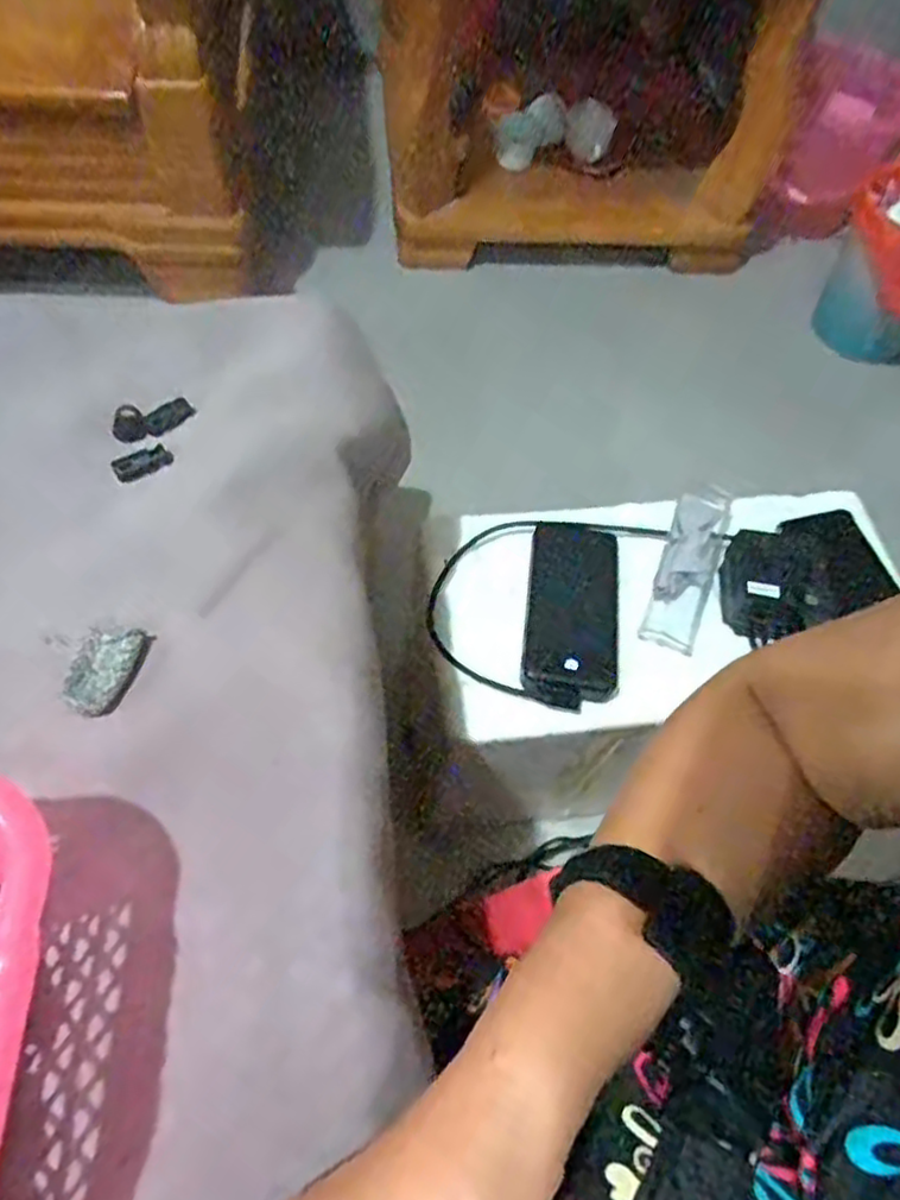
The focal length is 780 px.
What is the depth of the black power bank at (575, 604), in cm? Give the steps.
Edges: (570, 523), (570, 706)
True size ≈ 15.2 cm
Size in pixels = 706 - 523 = 183 px
Depth = focal length × true size / size in pixels = 780 × 15.2 / 183 = 64.8 cm
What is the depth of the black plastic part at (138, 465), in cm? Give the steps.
Edges: (114, 475), (171, 452)
True size ≈ 3.2 cm
Size in pixels = √((171 - 114)² + (475 - 452)²) = 61 px
Depth = focal length × true size / size in pixels = 780 × 3.2 / 61 = 40.9 cm
